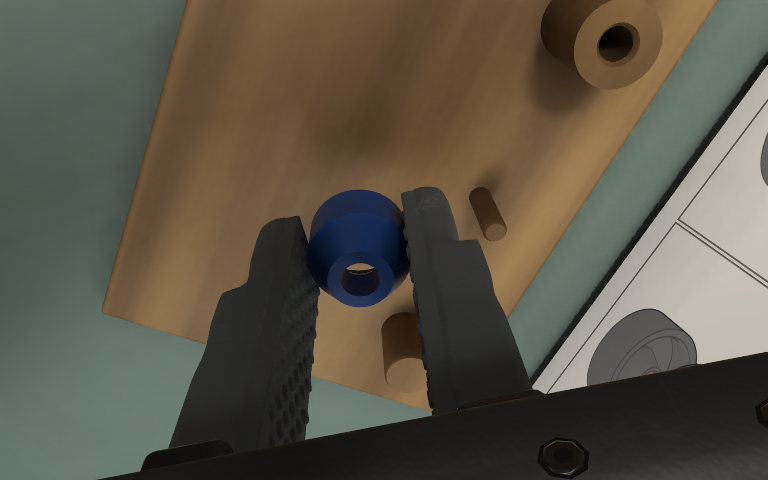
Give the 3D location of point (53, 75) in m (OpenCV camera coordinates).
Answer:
(-0.101, -0.051, 0.184)

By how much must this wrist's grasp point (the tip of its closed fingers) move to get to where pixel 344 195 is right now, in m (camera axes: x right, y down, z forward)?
(-0.003, -0.010, -0.006)

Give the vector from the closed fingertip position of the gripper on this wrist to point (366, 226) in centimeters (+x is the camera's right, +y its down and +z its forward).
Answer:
(0.2, -0.2, -1.7)

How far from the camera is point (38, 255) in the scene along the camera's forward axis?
0.214m

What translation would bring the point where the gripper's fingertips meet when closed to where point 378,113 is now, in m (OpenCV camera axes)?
(0.005, -0.038, 0.032)

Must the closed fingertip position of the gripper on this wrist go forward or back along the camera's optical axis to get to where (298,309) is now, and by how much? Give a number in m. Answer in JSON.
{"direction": "back", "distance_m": 0.028}

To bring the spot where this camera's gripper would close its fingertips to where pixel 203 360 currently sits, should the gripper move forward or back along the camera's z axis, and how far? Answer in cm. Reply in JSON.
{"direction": "back", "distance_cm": 4.8}

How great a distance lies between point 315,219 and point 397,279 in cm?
2.6

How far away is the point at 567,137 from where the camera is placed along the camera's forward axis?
7.54 inches

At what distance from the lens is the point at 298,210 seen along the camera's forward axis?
0.199m

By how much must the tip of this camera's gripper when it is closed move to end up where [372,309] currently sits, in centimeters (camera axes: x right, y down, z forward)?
(0.2, 2.6, 6.8)

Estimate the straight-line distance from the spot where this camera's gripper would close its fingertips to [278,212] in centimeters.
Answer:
5.6

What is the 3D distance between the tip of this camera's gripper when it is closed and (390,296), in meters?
0.069

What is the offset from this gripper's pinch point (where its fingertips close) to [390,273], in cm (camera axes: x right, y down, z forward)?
(0.8, 0.8, -1.7)

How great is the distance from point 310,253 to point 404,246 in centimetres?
2.2

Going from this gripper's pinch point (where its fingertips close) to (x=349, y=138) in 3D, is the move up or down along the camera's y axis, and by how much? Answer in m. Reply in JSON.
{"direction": "up", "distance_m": 0.031}

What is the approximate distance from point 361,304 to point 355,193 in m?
0.028

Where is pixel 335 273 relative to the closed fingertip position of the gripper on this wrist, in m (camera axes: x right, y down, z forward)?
(-0.004, 0.008, -0.018)

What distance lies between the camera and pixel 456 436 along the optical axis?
6.2 centimetres

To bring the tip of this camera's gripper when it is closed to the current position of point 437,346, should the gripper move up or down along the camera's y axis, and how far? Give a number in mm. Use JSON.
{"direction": "down", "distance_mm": 18}
